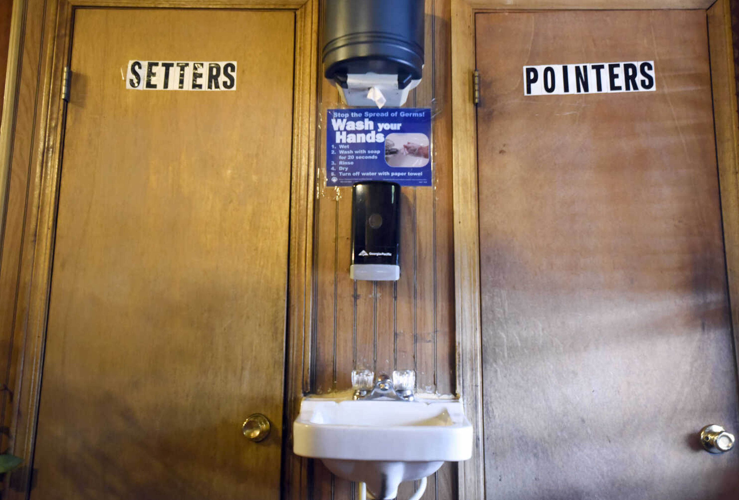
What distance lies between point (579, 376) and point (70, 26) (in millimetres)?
2035

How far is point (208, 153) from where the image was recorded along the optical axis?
6.68ft

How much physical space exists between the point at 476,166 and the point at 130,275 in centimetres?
117

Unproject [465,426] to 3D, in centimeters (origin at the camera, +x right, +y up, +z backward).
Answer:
(24, -43, -151)

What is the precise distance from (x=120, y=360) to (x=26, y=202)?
612 mm

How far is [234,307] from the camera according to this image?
77.0 inches

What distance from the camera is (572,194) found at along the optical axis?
2.00 metres

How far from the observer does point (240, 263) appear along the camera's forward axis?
1.97 meters

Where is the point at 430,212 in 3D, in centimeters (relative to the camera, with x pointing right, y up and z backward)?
(20, 12, -201)

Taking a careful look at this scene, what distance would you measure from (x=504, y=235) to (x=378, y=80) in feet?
2.07

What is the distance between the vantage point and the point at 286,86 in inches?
81.4

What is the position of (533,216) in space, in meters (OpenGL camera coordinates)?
(0.53, 0.11, -1.99)

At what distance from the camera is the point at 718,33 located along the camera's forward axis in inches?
81.5

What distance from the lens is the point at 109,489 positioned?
6.16 feet

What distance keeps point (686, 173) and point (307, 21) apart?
1.35m

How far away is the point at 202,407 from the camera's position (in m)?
1.91

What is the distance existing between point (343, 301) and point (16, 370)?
3.40 ft

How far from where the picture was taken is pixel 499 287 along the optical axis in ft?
6.45
